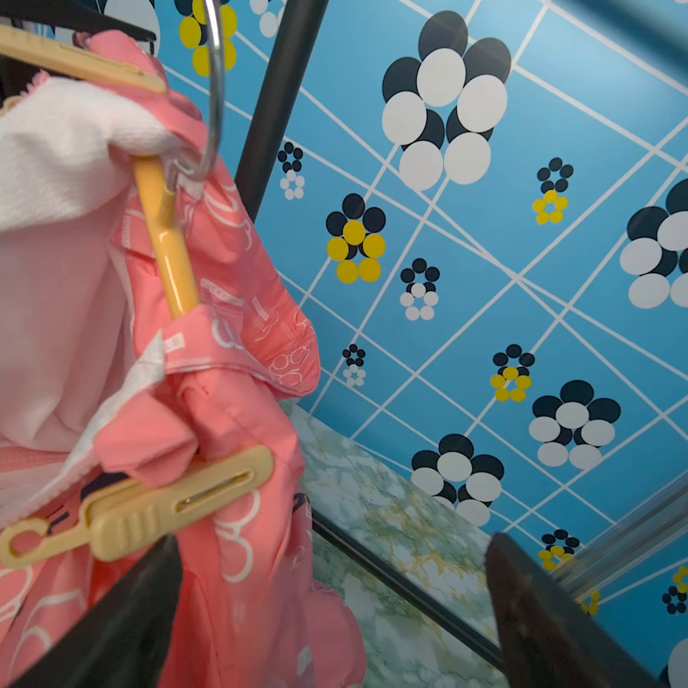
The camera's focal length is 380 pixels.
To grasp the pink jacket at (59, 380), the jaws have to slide left.
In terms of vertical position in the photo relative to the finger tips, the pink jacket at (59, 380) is further up.
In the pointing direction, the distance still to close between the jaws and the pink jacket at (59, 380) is 92 mm.
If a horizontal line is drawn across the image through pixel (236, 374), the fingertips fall below it.
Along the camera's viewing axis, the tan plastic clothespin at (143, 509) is 110 mm out.
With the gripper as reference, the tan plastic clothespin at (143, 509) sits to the left.
